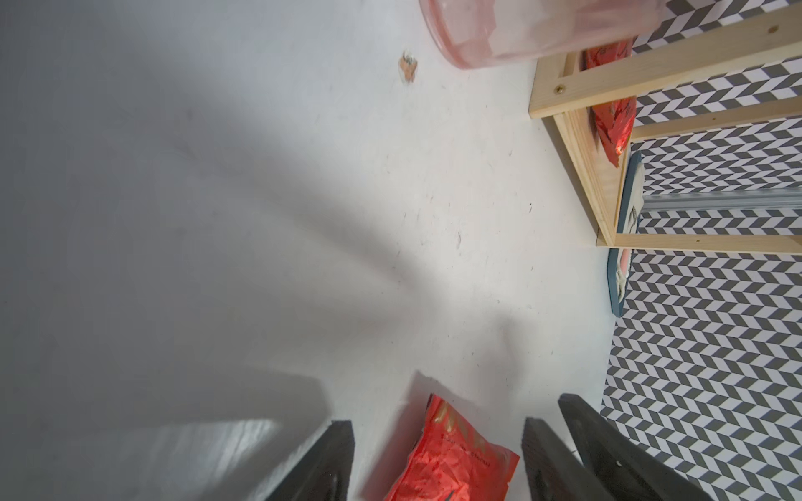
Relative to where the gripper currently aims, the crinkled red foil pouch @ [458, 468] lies 1.7 cm right and 6.4 cm down.
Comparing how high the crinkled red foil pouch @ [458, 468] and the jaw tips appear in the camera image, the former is lower.
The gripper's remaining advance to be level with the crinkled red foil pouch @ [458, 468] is 2.4 cm.
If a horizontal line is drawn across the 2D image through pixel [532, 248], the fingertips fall below it.
